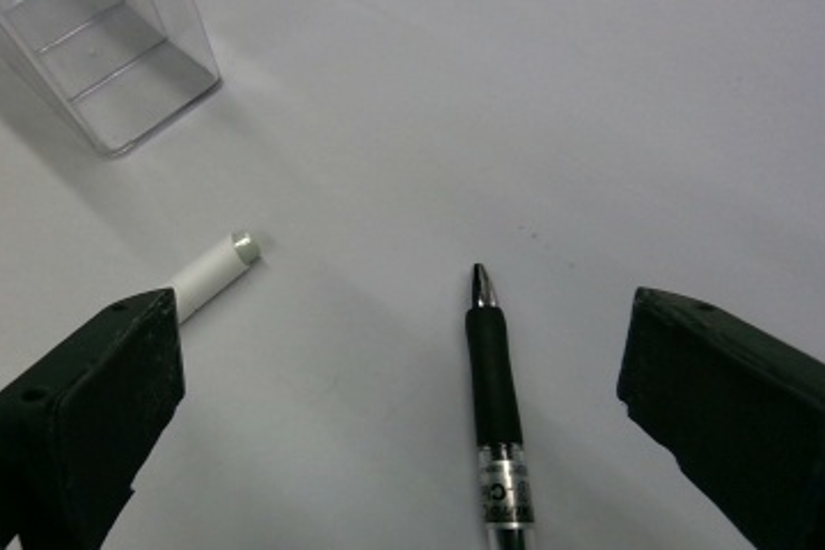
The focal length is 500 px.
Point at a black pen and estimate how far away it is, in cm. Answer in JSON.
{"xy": [493, 379], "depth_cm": 13.7}
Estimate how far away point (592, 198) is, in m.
0.171
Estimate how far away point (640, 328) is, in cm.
8.4
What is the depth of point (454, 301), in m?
0.157
